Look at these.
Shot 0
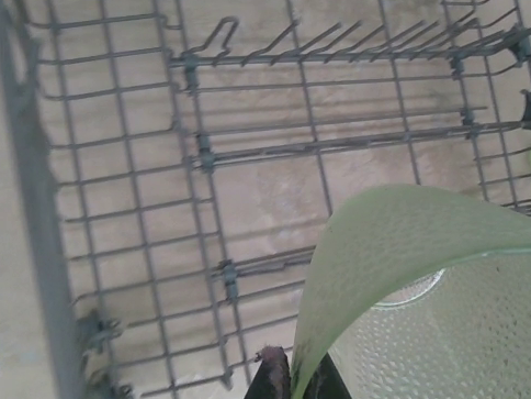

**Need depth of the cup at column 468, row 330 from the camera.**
13.3 cm

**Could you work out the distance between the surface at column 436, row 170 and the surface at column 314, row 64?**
18.8 cm

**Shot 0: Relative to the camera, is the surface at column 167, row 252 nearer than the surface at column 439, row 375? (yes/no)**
no

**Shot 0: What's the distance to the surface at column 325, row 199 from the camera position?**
44.2 cm

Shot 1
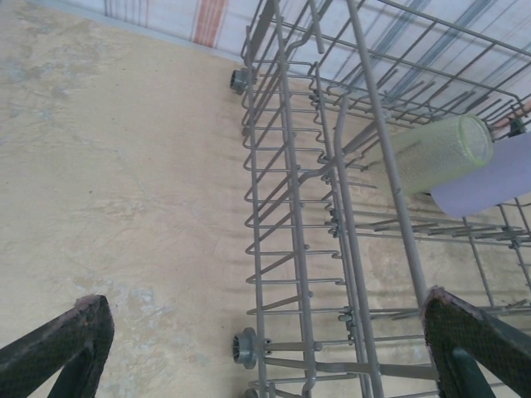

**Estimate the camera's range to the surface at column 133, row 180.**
35.3 cm

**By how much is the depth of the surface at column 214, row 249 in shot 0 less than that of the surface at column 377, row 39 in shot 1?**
9.6 cm

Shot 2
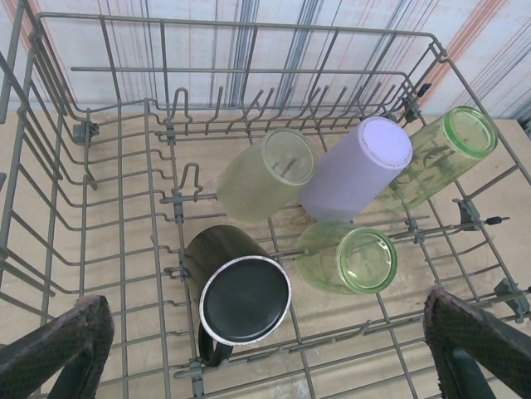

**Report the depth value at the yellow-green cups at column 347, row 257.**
30.4 cm

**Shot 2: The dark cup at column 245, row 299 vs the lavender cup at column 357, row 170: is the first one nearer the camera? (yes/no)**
yes

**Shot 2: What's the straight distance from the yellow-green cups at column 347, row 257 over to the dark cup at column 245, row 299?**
10.4 cm

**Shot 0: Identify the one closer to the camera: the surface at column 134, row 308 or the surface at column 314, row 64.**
the surface at column 134, row 308

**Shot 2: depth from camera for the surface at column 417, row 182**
38.1 cm

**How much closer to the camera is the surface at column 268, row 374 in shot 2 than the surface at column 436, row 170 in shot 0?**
14.6 cm

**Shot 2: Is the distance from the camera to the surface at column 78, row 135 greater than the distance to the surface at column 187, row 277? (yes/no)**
yes

